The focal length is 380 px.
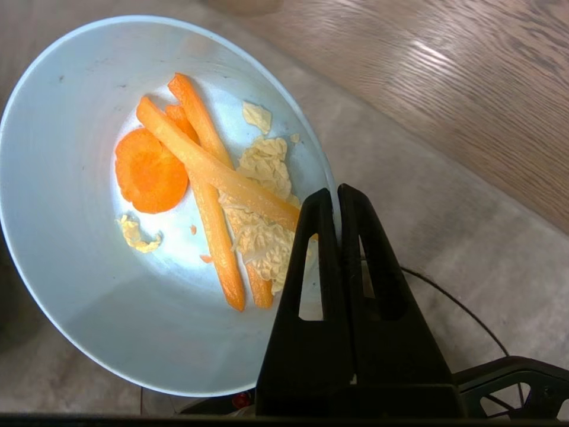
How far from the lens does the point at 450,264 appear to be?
0.773 m

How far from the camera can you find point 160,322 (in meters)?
0.154

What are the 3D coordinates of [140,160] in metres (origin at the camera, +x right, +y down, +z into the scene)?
(-0.056, -0.021, 0.153)

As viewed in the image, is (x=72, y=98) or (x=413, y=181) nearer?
(x=72, y=98)

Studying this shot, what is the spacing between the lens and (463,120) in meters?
0.706

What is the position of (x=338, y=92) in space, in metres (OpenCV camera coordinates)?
(0.100, -0.227, 0.720)

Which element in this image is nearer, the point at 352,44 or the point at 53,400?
the point at 352,44

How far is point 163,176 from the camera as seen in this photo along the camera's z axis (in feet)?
0.503

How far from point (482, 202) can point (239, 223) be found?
71.3cm

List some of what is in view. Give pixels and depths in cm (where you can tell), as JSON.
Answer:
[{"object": "scraps", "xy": [201, 177], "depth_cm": 14.5}, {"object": "pale blue dish", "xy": [71, 297]}]

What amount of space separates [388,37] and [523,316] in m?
0.620

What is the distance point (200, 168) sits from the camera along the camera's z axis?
14.4 cm

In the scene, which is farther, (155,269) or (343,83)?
(343,83)

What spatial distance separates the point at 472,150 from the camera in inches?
28.26

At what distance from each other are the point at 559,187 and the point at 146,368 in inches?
32.01

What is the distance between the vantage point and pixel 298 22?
699 millimetres

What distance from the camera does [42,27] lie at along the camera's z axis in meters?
0.789

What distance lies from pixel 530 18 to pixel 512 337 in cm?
61.7
